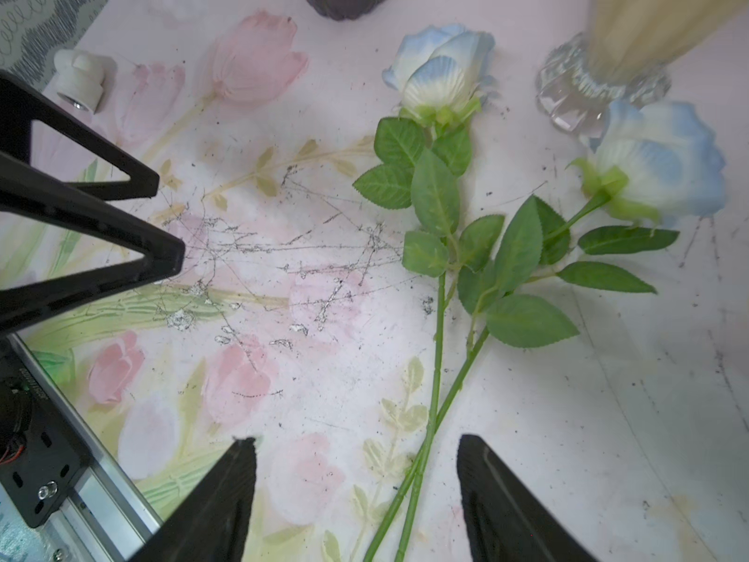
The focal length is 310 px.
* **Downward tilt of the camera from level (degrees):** 77 deg
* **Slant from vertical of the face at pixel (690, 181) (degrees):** 50 deg
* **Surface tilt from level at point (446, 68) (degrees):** 39 deg
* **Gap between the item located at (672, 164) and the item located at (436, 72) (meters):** 0.082m
